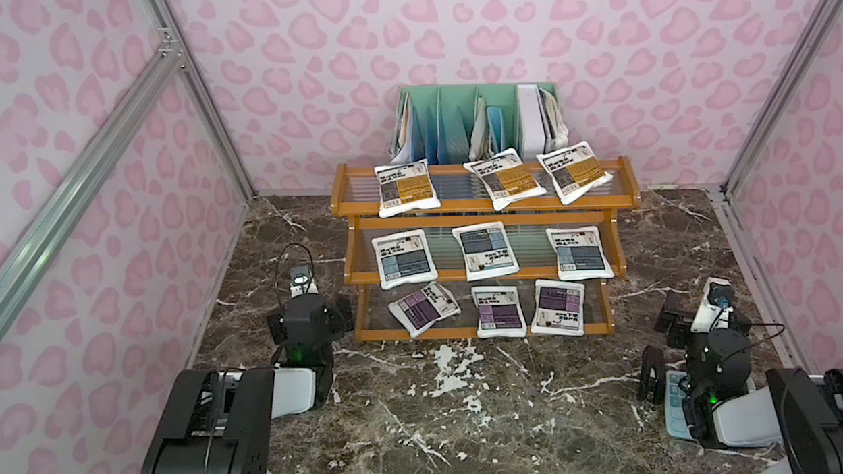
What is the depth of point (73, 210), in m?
0.693
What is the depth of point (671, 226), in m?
1.168
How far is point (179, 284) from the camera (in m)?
1.005
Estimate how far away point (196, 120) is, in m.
1.063
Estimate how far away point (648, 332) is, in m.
0.993
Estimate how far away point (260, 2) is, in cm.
92.5
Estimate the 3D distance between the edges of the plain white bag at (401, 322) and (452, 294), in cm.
11.4
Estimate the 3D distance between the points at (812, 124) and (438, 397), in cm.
90.0
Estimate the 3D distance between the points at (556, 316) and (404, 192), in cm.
39.2
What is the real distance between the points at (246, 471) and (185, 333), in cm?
68.5
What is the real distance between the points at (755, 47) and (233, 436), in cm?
109.9
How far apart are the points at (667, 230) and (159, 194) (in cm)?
106.1
